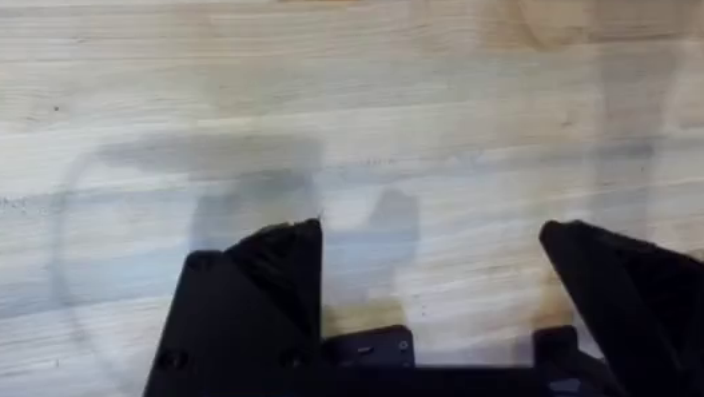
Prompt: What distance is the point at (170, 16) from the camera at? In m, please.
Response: roughly 0.372 m

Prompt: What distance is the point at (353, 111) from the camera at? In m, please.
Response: roughly 0.420 m

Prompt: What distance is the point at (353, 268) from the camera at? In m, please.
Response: roughly 0.430 m

